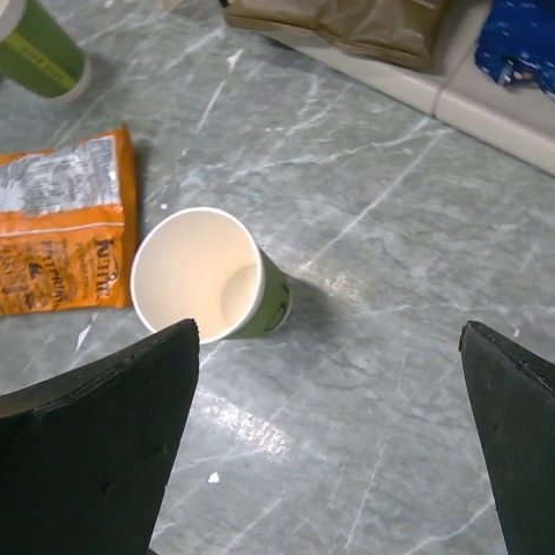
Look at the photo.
The orange chip bag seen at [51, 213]: left or right of the hand? Answer in JSON.
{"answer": "left"}

The lidless green cup seen at [15, 37]: left or right of the hand? Answer in JSON.
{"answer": "left"}

Estimate how much forward motion is left before the fingertips draw even with the lidless green cup seen at [15, 37]. Answer in inches. Answer in JSON.
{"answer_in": 12.6}

the depth at the orange chip bag? Answer in inches. Answer in JSON.
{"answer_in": 16.1}

